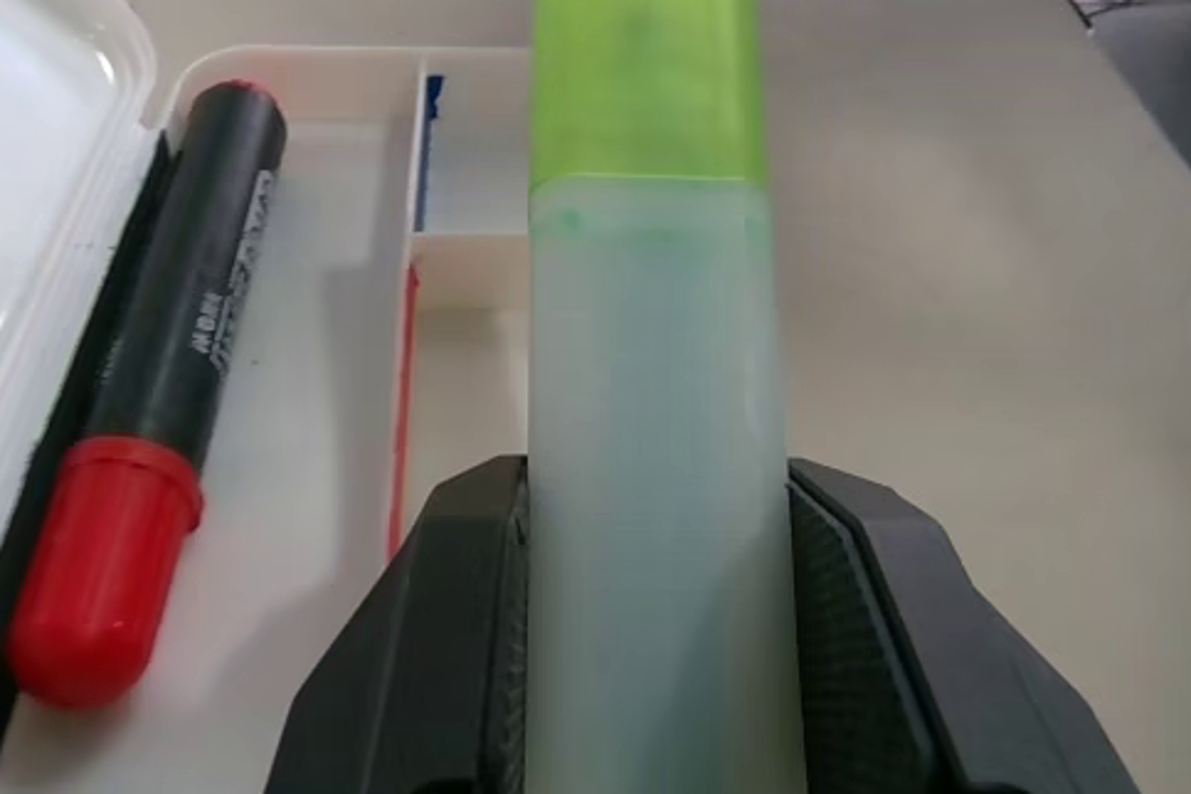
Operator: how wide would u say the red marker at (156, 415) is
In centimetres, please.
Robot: 1.7
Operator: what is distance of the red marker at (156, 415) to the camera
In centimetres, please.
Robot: 14.0
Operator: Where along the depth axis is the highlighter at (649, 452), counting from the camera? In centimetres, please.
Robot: 8.7
